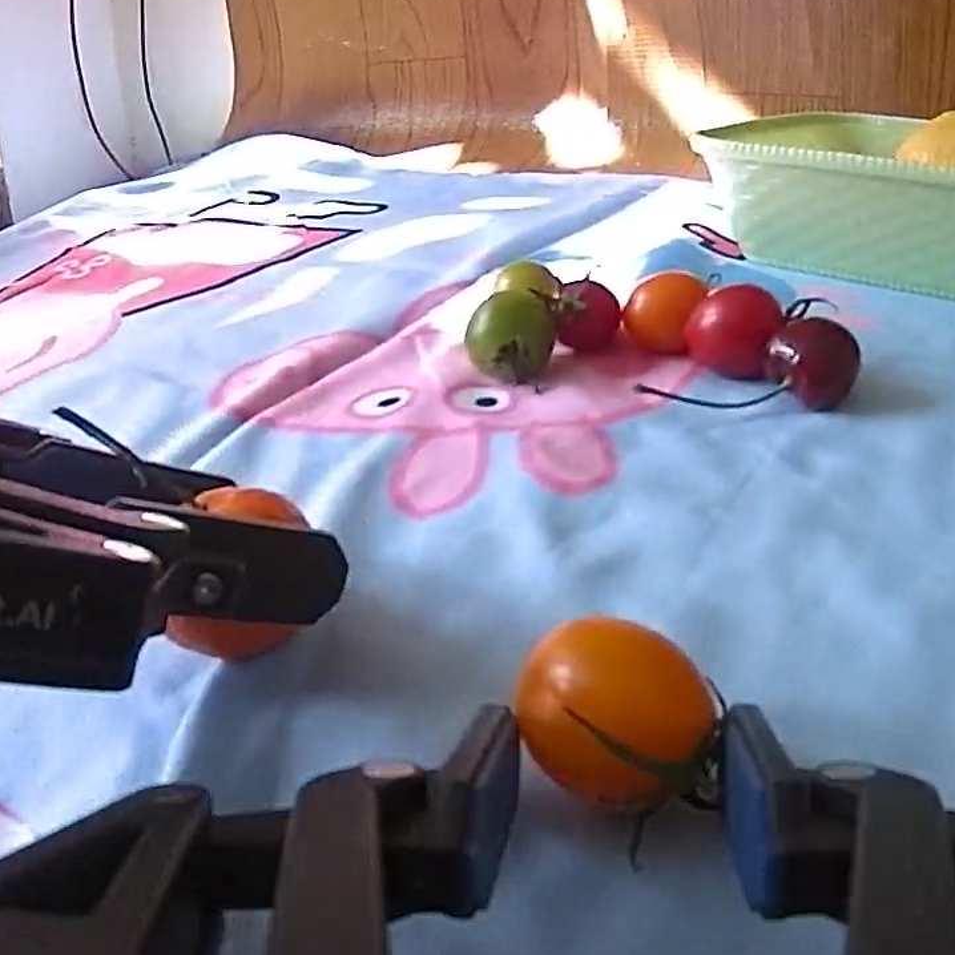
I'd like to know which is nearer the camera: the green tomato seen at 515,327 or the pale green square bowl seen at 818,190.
Looks like the green tomato.
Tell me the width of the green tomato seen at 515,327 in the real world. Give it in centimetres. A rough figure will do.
3 cm or so.
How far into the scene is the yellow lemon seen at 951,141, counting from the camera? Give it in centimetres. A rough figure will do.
Close to 40 cm.
